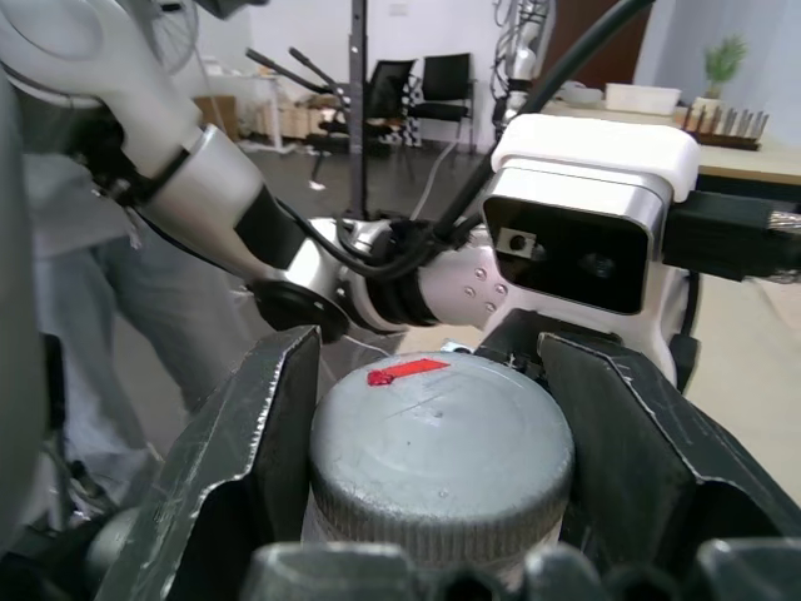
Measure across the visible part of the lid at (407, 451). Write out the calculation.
Real size ≈ 4.2 cm
Edges: (310, 432), (570, 485)
Size in pixels = √((570 − 310)² + (485 − 432)²) = 265 px
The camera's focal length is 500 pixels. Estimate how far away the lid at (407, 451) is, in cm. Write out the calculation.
Distance = focal length × real size / size in pixels = 500 × 4.2 / 265 = 7.9 cm
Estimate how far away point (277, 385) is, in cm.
7.1
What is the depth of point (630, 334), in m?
0.144
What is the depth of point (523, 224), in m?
0.126
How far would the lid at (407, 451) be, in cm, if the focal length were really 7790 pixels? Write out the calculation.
Distance = focal length × real size / size in pixels = 7790 × 4.2 / 265 = 123.5 cm
